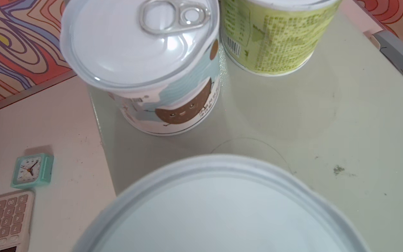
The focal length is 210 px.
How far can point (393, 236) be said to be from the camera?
118 millimetres

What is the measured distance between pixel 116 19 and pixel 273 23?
8.0cm

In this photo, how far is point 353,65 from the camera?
14.9 centimetres

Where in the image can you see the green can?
(280, 6)

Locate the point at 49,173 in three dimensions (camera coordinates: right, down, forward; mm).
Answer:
(-330, 92, 512)

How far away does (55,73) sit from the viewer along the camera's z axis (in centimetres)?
61.0

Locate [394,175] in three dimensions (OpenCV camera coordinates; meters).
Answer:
(0.119, 0.028, 0.126)

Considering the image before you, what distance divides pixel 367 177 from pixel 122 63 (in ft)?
0.494

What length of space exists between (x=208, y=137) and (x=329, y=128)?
0.267ft

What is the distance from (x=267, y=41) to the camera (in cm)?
12.1

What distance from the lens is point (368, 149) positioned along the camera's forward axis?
13.2 cm

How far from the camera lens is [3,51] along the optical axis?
1.659ft

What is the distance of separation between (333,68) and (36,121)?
2.138 feet

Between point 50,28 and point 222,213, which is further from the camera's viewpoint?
point 50,28

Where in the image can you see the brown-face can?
(141,46)

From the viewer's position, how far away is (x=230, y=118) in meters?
0.148

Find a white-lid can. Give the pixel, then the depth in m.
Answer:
[221,232], 0.083 m

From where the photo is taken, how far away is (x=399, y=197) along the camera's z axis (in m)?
0.123

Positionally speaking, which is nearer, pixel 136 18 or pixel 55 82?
pixel 136 18
